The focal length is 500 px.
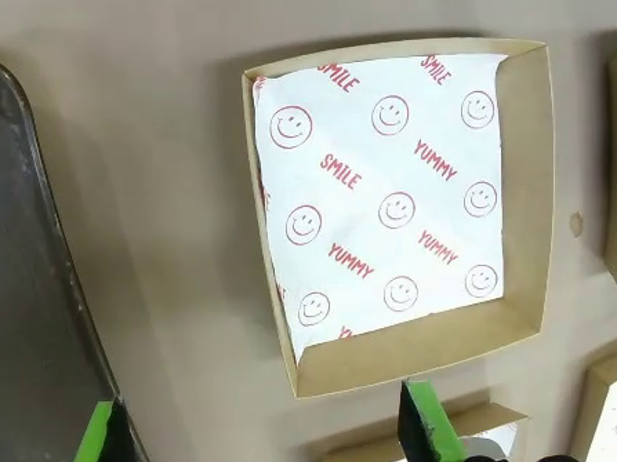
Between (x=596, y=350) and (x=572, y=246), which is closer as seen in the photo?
(x=572, y=246)

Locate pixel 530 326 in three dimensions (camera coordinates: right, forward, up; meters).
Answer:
(0.118, 0.243, -0.049)

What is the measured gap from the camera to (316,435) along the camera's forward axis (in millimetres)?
270

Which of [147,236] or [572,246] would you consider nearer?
[147,236]

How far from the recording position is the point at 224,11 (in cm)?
19.0

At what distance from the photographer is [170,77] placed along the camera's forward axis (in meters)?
0.194

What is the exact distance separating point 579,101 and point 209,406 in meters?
0.257

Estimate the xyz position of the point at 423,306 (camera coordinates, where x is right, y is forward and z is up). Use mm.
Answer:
(60, 256, -40)

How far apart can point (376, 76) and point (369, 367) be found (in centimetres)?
13.4

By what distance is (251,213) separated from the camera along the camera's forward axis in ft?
0.722

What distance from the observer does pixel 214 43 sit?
19.4 centimetres

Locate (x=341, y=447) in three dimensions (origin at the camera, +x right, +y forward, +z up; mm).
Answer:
(21, 277, -128)

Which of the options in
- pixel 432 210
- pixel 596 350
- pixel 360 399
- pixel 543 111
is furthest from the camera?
pixel 596 350

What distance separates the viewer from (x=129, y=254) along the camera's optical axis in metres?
0.213

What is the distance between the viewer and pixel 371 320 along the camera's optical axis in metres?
0.252

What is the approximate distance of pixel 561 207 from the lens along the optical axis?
0.258 meters

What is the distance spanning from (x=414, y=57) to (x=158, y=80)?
11.0 cm

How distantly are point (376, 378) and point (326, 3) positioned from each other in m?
0.170

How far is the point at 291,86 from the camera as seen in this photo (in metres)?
0.195

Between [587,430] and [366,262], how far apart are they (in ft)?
0.748

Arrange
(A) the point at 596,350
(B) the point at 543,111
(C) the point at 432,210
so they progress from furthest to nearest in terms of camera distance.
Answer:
(A) the point at 596,350 → (C) the point at 432,210 → (B) the point at 543,111

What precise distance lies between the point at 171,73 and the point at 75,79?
0.041m

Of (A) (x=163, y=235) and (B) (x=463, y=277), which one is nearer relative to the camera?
(A) (x=163, y=235)
